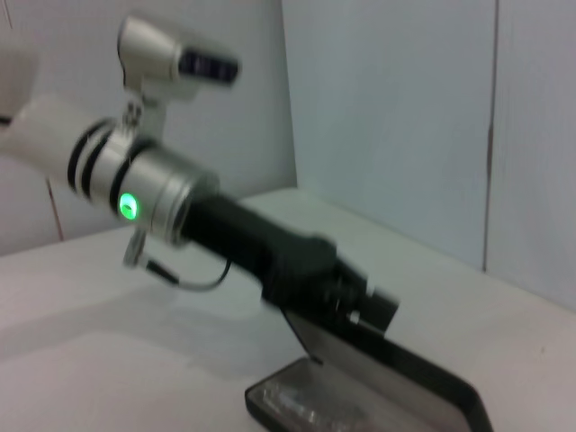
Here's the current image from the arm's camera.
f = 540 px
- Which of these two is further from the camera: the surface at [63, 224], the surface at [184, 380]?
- Of the surface at [63, 224] and the surface at [184, 380], the one sitting further away is the surface at [63, 224].
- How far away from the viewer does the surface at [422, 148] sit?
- The distance from the camera to the surface at [422, 148] comes out to 0.623m.
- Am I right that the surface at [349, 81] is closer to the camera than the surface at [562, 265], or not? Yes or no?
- No.
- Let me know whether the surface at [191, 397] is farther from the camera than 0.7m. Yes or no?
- No.
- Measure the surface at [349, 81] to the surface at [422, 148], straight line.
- The real-world distance between the surface at [349, 81] and the surface at [422, 148] is approximately 0.147m.
